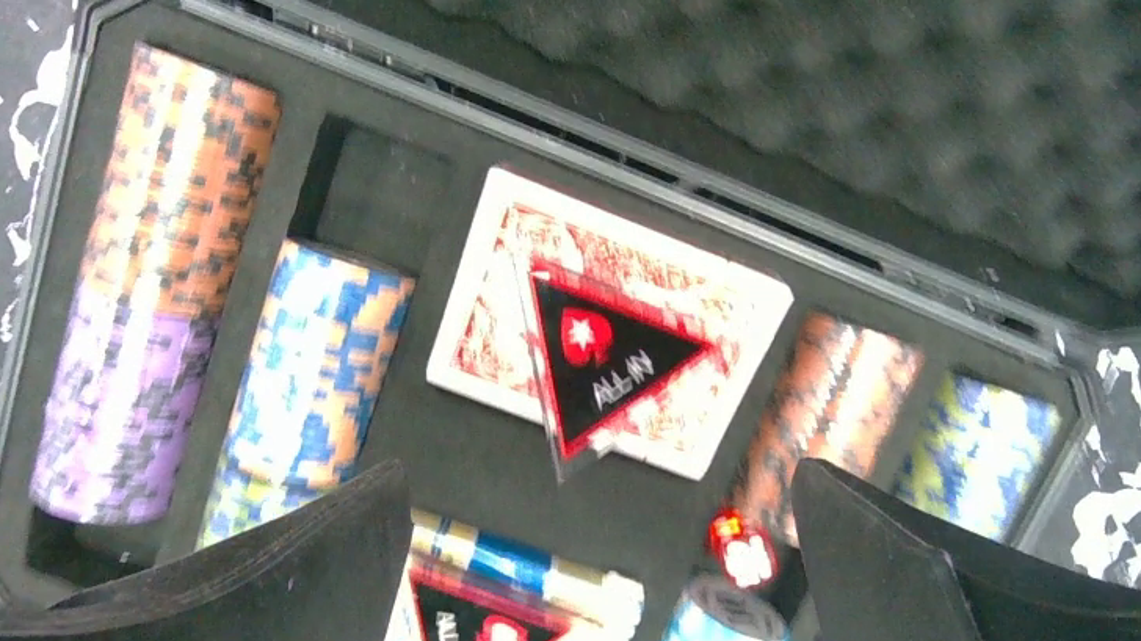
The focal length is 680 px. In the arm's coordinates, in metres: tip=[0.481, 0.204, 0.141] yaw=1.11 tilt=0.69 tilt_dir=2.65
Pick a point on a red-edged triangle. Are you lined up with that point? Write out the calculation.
Red-edged triangle: at (623, 345)
Going straight down, the gripper lands at: (599, 415)
Offset right in the picture ≈ 0.007 m
Offset up in the picture ≈ 0.020 m
Picture right, in the arm's axes = (cos(yaw), sin(yaw)) = (cos(1.11), sin(1.11)) = (0.445, 0.896)
Picture up, in the arm's axes = (-sin(yaw), cos(yaw)) = (-0.896, 0.445)
Move = offset right × picture right + offset up × picture up = 0.007 × (0.445, 0.896) + 0.020 × (-0.896, 0.445) = (-0.015, 0.015) m
Goal = tip + move = (0.481, 0.204) + (-0.015, 0.015) = (0.466, 0.219) m
Length of the move = √((-0.015)² + 0.015²) = 0.021 m
Lined up (within 0.02 m)? 0.021 ≥ 0.02, so no
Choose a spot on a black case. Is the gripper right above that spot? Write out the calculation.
Black case: at (387, 102)
Going straight down, the gripper lands at: (599, 415)
Offset right in the picture ≈ -0.060 m
Offset up in the picture ≈ 0.089 m
Picture right, in the arm's axes = (cos(yaw), sin(yaw)) = (cos(1.11), sin(1.11)) = (0.445, 0.896)
Picture up, in the arm's axes = (-sin(yaw), cos(yaw)) = (-0.896, 0.445)
Move = offset right × picture right + offset up × picture up = -0.060 × (0.445, 0.896) + 0.089 × (-0.896, 0.445) = (-0.106, -0.014) m
Goal = tip + move = (0.481, 0.204) + (-0.106, -0.014) = (0.375, 0.190) m
Length of the move = √((-0.106)² + (-0.014)²) = 0.107 m
Lined up (within 0.02 m)? 0.107 ≥ 0.02, so no
